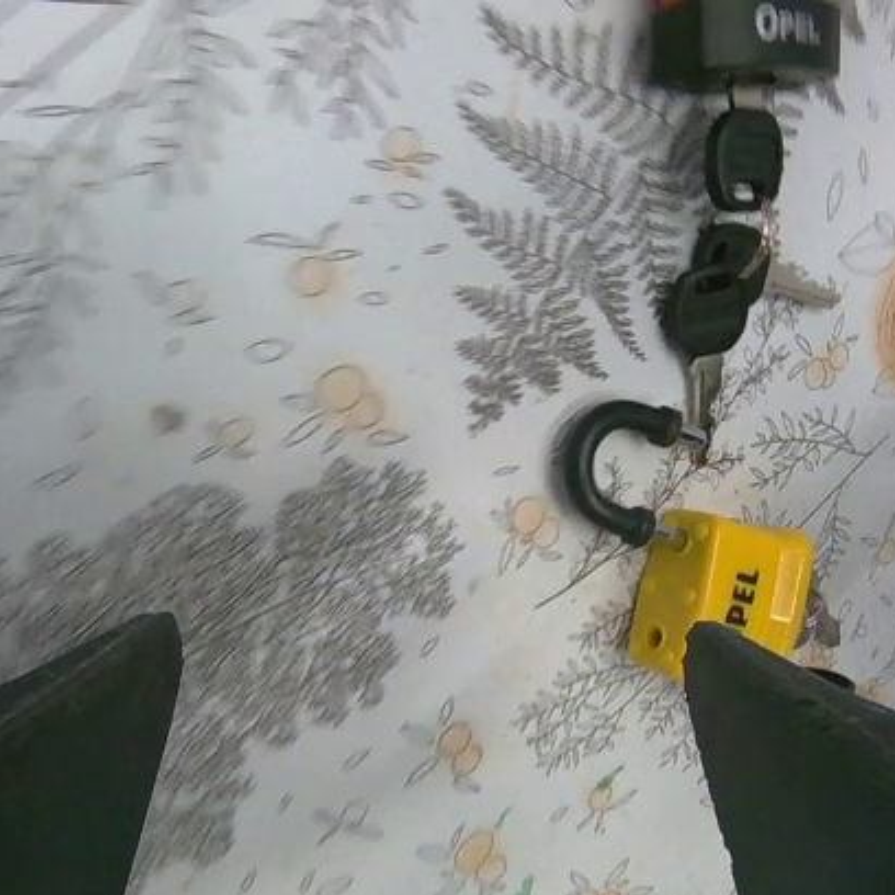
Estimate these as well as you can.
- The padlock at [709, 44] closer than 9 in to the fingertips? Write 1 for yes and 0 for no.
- 1
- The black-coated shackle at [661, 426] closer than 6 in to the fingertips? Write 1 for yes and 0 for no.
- 1
